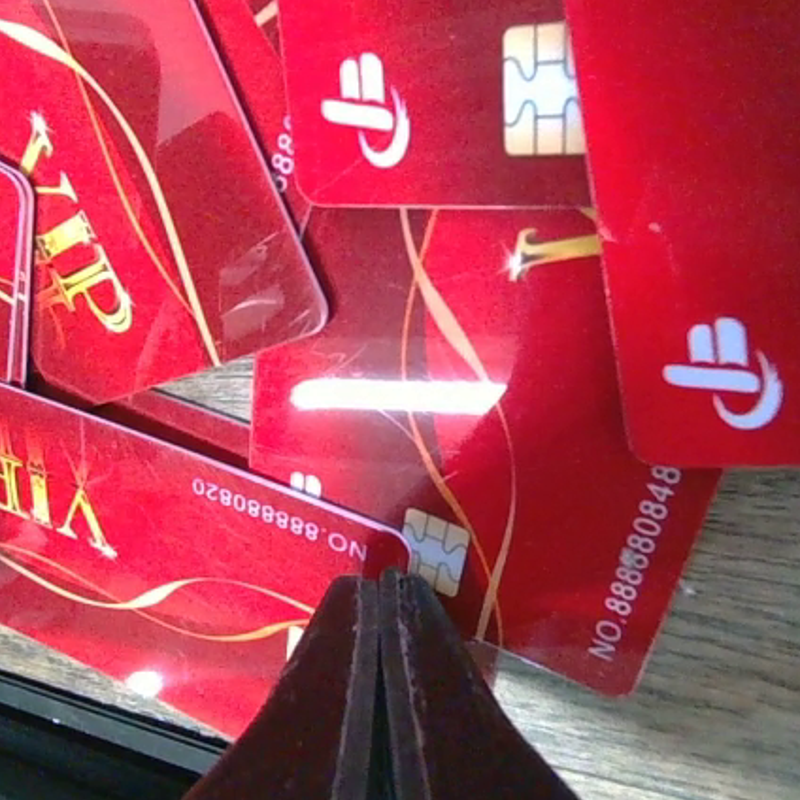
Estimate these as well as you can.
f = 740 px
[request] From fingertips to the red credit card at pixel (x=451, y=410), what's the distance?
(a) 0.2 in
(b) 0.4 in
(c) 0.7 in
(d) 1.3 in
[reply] d
